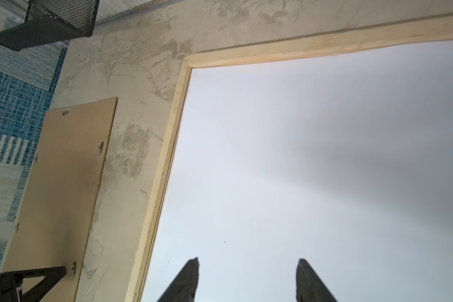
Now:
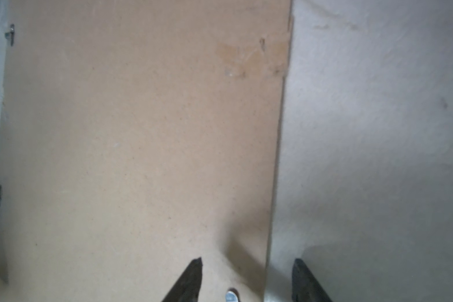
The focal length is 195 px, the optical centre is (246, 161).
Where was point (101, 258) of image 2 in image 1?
[99, 264]
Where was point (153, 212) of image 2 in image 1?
[119, 230]
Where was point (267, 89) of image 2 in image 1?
[150, 168]
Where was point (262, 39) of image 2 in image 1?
[147, 152]
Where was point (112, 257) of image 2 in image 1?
[104, 261]
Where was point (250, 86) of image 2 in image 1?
[145, 168]
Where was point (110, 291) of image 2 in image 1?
[103, 279]
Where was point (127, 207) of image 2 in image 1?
[109, 233]
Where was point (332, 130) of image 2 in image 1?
[167, 175]
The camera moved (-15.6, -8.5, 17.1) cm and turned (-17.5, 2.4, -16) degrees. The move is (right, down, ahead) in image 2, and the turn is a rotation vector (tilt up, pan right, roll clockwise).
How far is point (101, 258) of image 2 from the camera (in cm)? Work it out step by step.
Same point in image 1: (99, 264)
Lens distortion: small, but non-square pixels can throw off triangulation
Depth ≈ 15.0 cm
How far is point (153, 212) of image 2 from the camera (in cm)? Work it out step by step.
Same point in image 1: (119, 230)
Lens distortion: small, but non-square pixels can throw off triangulation
Depth ≈ 13.2 cm
